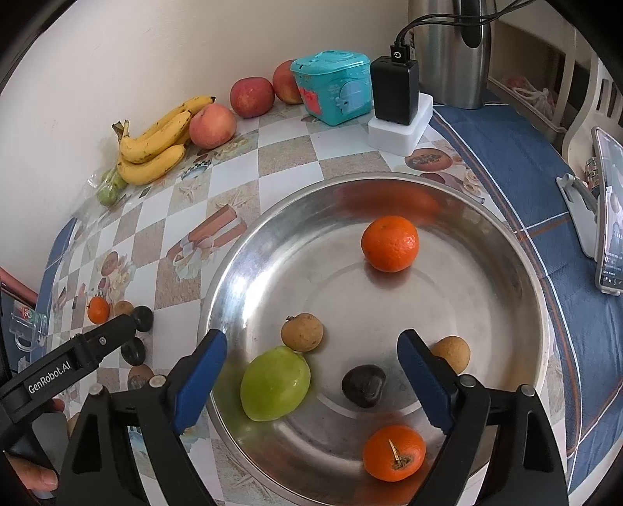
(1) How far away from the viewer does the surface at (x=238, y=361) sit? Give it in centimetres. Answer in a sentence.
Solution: The camera sees the surface at (x=238, y=361) at a depth of 15.9 cm.
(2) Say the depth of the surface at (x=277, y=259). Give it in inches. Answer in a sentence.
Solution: In this image, the depth of the surface at (x=277, y=259) is roughly 7.5 in.
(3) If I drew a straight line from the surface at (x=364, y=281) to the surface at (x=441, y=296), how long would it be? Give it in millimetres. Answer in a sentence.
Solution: As the crow flies, the surface at (x=364, y=281) to the surface at (x=441, y=296) is 59 mm.
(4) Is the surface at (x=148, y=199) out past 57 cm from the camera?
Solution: no
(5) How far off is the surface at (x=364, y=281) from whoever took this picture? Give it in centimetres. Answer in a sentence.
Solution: Measured from the camera, the surface at (x=364, y=281) is 17.4 cm away.
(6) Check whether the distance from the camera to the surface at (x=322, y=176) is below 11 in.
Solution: yes
